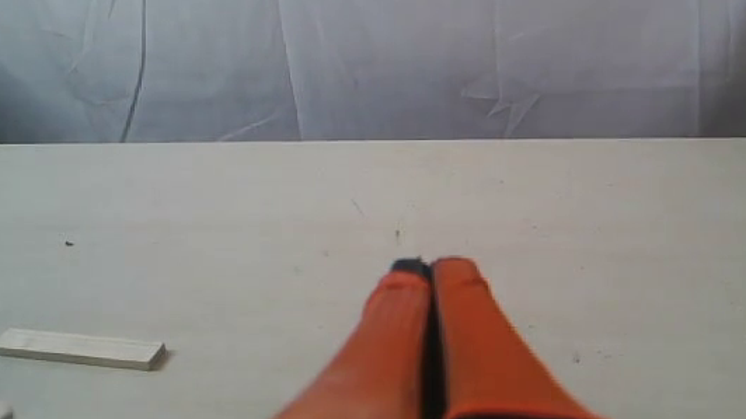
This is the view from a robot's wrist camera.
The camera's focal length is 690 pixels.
To line the gripper up with the stick near (79, 348), it needs to move 8.8 in to the left.
The gripper's vertical error to the stick near (79, 348), expressed in its own frame, is 8.5 in down.
Projected onto the approach axis, the distance from the fingertips to the stick near (79, 348) comes to 10.6 in.
